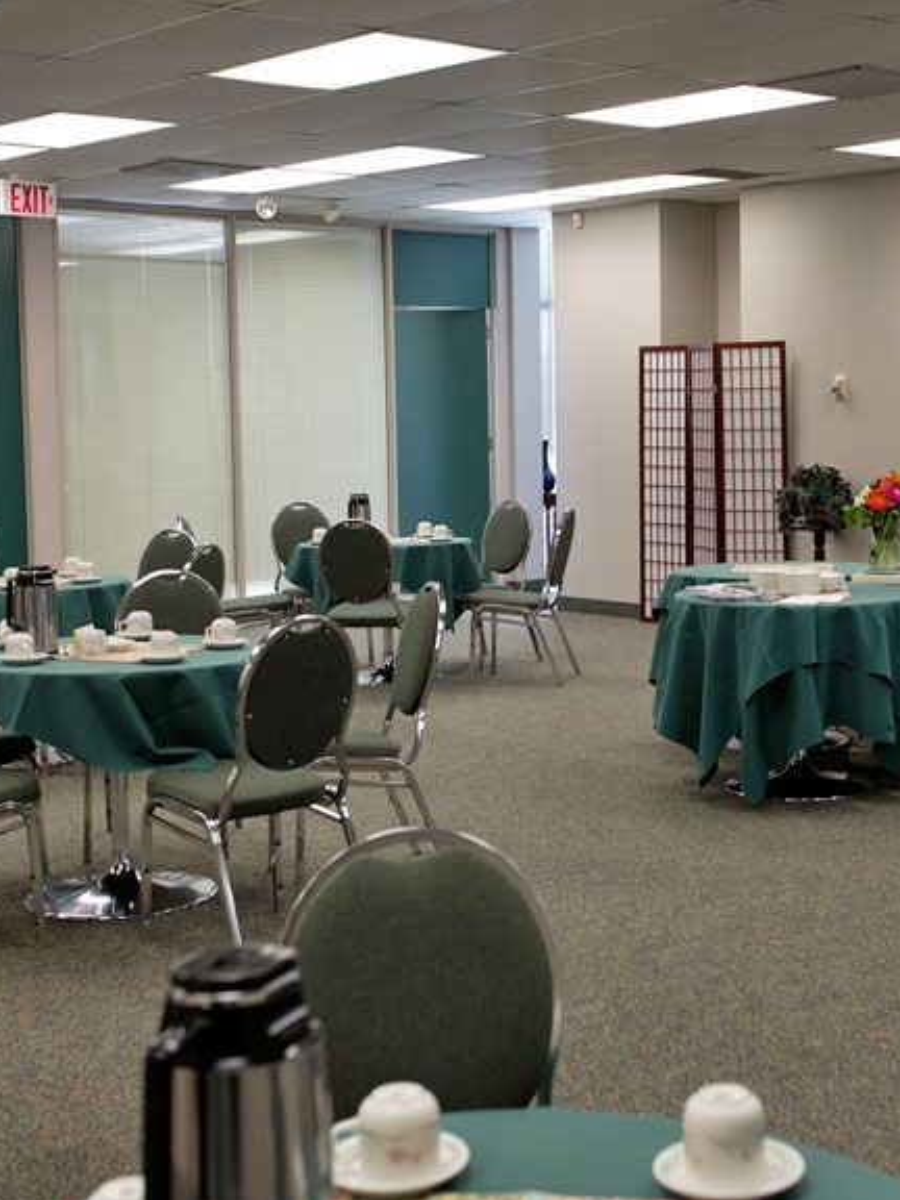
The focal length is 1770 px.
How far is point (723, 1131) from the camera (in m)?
1.81
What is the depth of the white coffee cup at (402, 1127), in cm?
181.0
